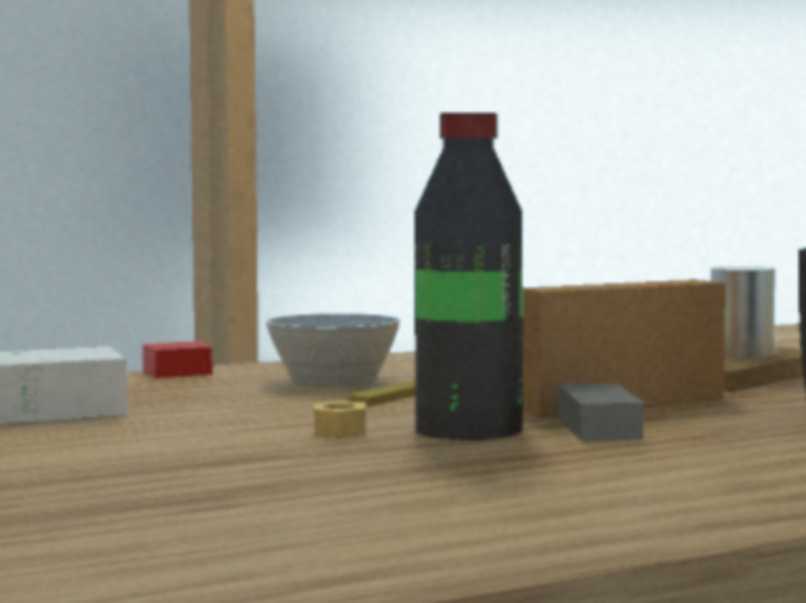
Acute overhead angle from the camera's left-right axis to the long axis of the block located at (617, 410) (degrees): 86
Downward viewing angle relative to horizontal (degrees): 5
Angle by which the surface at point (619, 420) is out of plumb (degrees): 0
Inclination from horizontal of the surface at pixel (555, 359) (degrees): 90
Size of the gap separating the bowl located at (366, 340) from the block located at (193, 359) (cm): 4
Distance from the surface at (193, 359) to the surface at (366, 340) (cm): 13
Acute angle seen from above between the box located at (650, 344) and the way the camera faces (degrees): 63
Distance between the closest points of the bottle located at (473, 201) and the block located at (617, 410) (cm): 2
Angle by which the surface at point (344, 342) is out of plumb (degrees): 20
